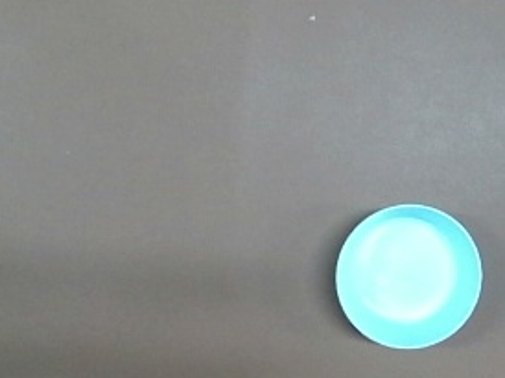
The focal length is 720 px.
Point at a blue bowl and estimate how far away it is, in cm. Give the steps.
Position in the image: (406, 275)
Endpoints: (336, 277), (483, 277)
Apparent size = 483 - 336 = 147 px
True size: about 12.3 cm
Depth = focal length * true size / apparent size = 720 * 12.3 / 147 = 60.2 cm
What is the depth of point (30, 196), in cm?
61.2
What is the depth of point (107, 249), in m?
0.62
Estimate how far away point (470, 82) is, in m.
0.60
